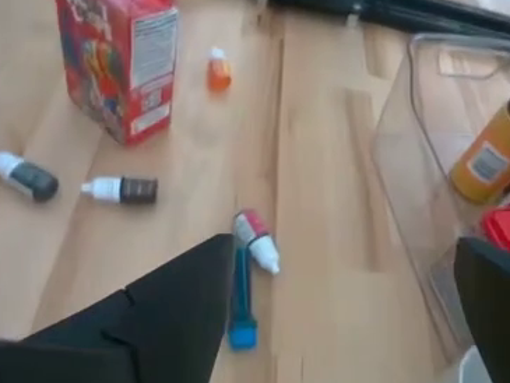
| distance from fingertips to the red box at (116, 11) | 23.2 cm. |
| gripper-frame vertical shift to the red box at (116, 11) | Up: 5.2 cm. |
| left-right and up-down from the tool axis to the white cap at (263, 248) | Left: 4.3 cm; down: 9.9 cm. |
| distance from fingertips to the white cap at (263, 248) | 20.6 cm. |
